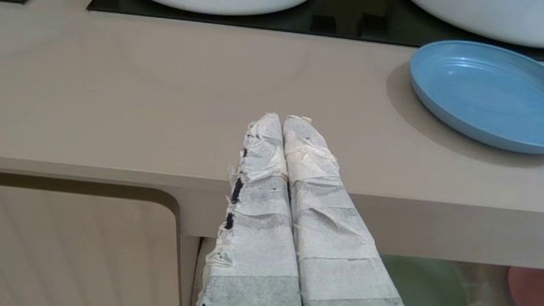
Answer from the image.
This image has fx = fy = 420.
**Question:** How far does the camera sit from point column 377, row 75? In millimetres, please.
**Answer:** 494 millimetres.

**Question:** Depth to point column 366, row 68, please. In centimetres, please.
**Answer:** 50.2 centimetres.

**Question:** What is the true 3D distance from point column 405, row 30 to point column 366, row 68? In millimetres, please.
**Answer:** 131 millimetres.

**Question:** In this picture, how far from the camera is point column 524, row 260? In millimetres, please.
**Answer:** 426 millimetres.

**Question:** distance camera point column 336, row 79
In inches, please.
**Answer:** 18.7 inches.

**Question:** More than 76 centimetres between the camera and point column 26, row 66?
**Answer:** Nope.

